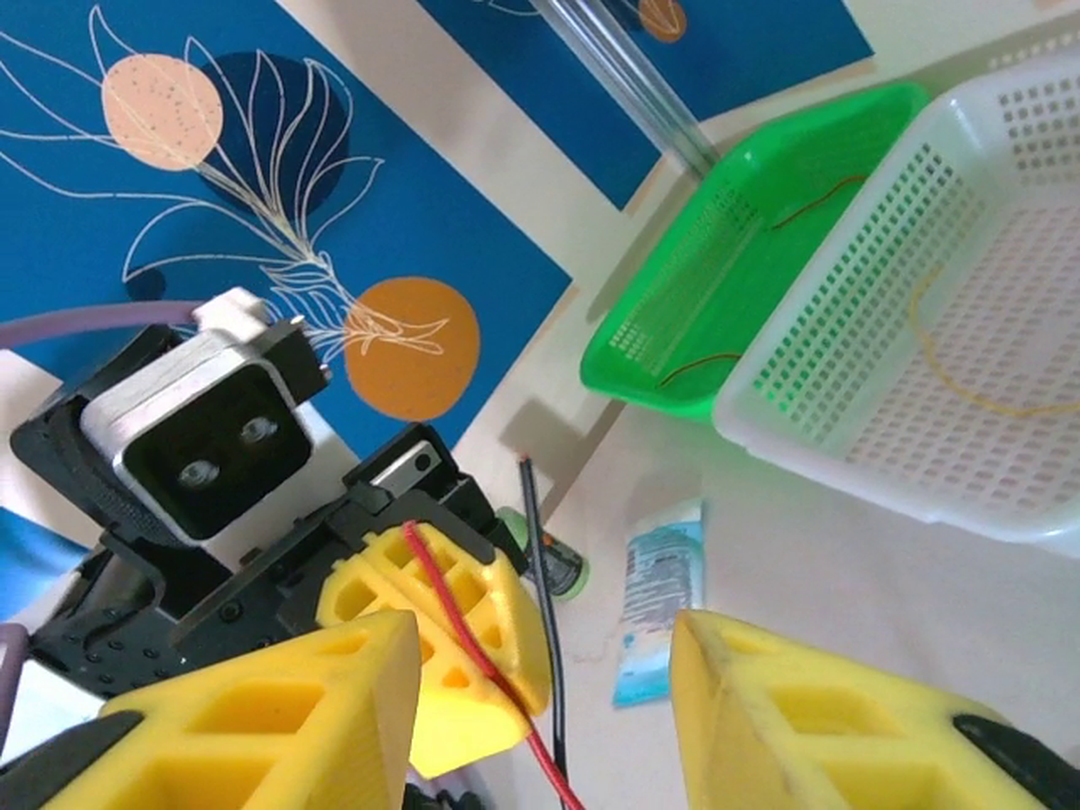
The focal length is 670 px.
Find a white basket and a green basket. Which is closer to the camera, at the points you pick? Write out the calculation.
White basket: pixel (834, 395), depth ≈ 52.4 cm
Green basket: pixel (729, 257), depth ≈ 78.5 cm
Compare the depths: 52.4 < 78.5
Closer to the camera: white basket
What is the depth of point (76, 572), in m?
0.311
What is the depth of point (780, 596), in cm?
48.9
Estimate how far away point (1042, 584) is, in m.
0.370
